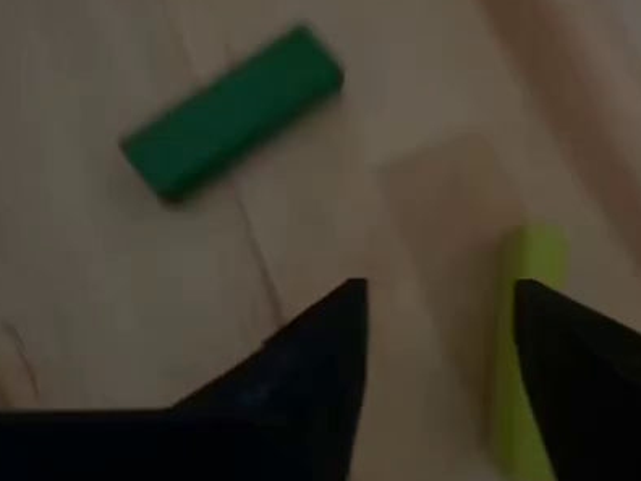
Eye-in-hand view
In your own frame, how far and which ways do you need to move to touch the green block @ [204, 133]? 7.2 centimeters left, 1.9 centimeters up and 7.0 centimeters forward, gripper frame.
Compute the lateral displacement of the yellow-green block @ [536, 245] from the center of the fingertips. Close to 3.5 centimeters right.
What is the remaining forward travel for the fingers to reach the yellow-green block @ [536, 245]? Close to 6.0 centimeters.
